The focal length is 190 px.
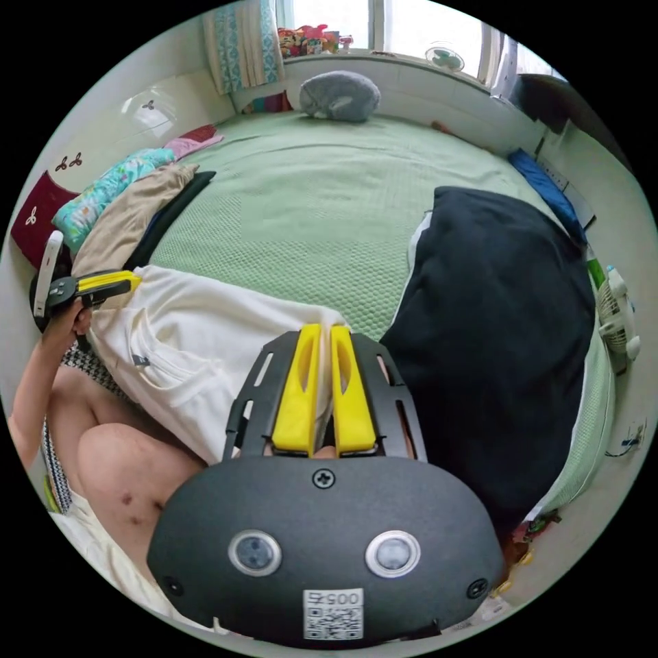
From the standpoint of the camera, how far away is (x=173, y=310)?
0.234 metres

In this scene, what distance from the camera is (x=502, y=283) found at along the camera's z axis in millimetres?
143

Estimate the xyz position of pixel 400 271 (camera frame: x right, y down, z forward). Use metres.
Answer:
(0.095, -0.084, 0.247)

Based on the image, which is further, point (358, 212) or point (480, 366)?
point (358, 212)

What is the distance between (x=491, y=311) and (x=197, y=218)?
1.801 feet

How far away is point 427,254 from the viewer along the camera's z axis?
20.3 cm

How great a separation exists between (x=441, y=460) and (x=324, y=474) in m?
0.135

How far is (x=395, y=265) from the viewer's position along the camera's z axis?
9.88 inches

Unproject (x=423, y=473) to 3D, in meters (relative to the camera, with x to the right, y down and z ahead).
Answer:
(0.027, 0.041, 0.043)

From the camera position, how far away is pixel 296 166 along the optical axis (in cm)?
37.7

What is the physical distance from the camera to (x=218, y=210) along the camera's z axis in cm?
33.3

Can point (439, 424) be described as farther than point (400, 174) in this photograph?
No

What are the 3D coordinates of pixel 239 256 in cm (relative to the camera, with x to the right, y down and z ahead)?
(-15.1, -12.6, 28.1)

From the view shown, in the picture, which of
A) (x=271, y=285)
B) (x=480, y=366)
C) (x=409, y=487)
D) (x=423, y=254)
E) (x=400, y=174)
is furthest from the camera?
(x=400, y=174)

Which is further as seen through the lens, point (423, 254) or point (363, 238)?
point (363, 238)

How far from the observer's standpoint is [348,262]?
0.261 m

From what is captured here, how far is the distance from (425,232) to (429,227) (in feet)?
0.036

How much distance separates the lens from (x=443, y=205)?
206 millimetres

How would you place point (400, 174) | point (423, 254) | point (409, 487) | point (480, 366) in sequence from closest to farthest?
point (409, 487) → point (480, 366) → point (423, 254) → point (400, 174)

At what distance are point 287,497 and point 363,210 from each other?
0.379 m

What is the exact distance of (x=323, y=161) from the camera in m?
0.384

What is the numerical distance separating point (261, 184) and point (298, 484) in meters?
0.523

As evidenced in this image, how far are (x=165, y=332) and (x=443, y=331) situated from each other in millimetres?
345
